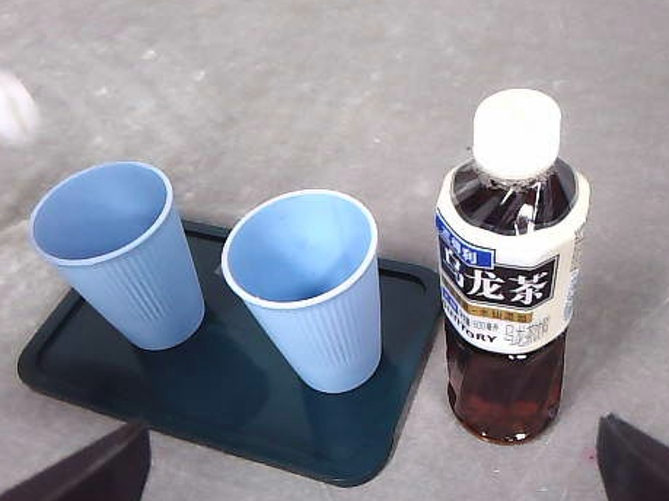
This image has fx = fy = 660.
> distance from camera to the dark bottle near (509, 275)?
Estimated at 252 mm.
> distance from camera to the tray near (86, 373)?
Estimated at 444 mm.
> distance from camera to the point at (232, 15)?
Estimated at 729 mm.
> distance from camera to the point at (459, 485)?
Estimated at 355 mm.
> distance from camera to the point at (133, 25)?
Estimated at 746 mm.
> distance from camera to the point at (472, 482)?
Estimated at 355 mm.
